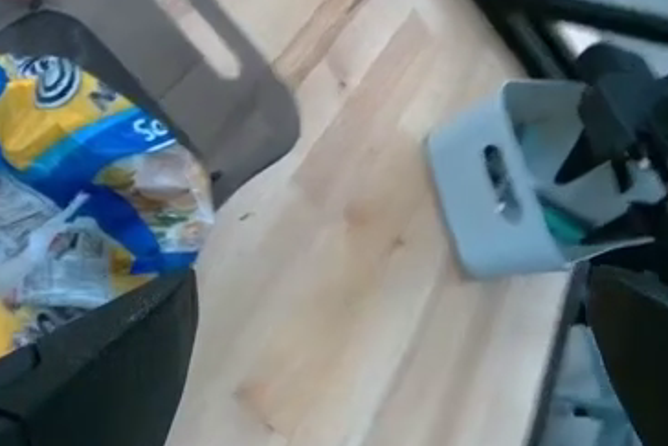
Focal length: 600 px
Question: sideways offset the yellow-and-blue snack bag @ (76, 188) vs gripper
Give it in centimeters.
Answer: I'd say 9.6 cm left.

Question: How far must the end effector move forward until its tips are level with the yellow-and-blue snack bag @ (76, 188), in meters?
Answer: Looks like 0.083 m.

